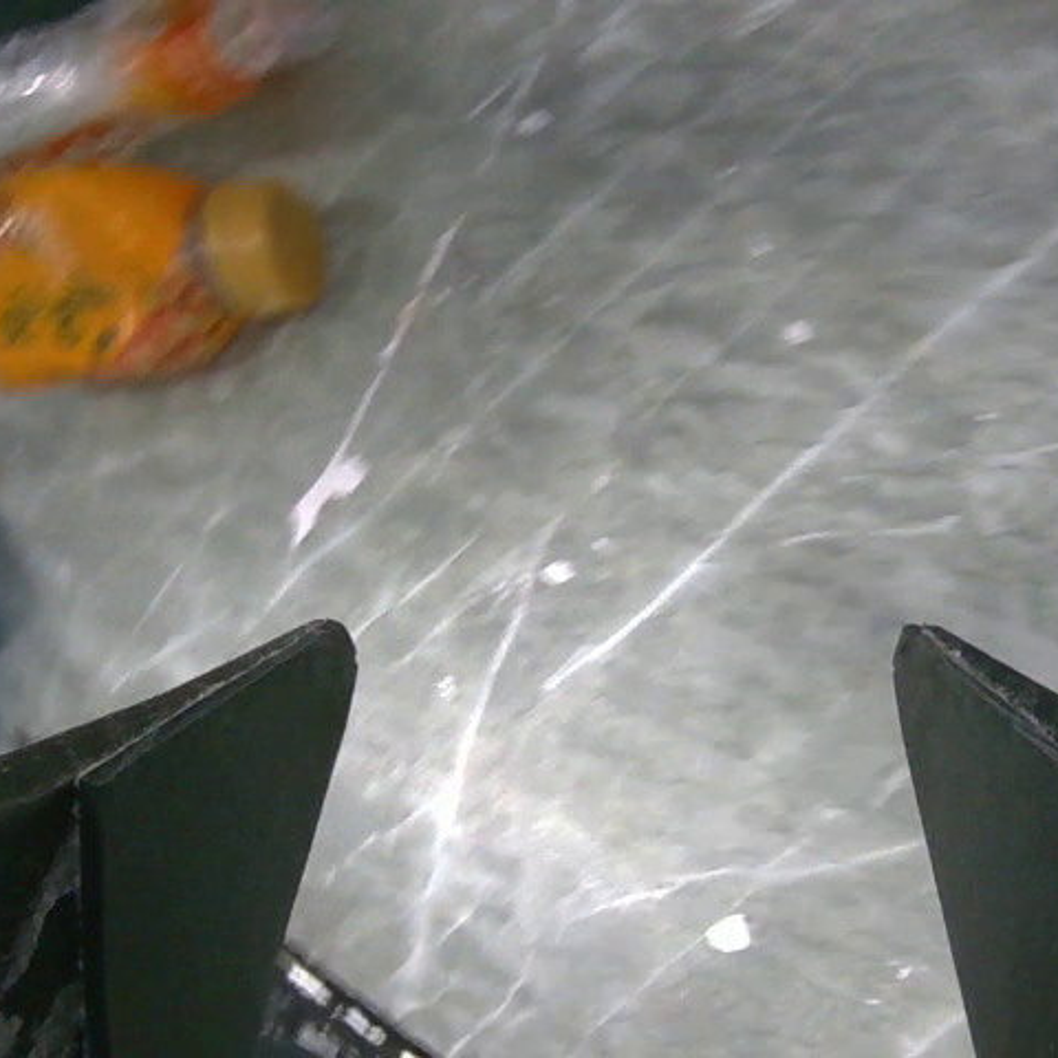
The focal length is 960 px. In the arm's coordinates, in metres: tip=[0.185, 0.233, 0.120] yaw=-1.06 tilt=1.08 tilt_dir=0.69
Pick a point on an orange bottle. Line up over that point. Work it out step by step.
Orange bottle: at (89, 274)
Going straight down, the gripper lands at: (770, 668)
Error right in the picture ≈ -0.188 m
Error up in the picture ≈ 0.112 m
Picture right, in the arm's axes = (cos(yaw), sin(yaw)) = (cos(-1.06), sin(-1.06)) = (0.489, -0.872)
Picture up, in the arm's axes = (-sin(yaw), cos(yaw)) = (0.872, 0.489)
Move = error right × picture right + error up × picture up = -0.188 × (0.489, -0.872) + 0.112 × (0.872, 0.489) = (0.006, 0.219) m
Target = tip + move = (0.185, 0.233) + (0.006, 0.219) = (0.191, 0.452) m
Distance to move = √(0.006² + 0.219²) = 0.219 m
Lined up before the move (within 0.02 m)? 0.219 ≥ 0.02, so no
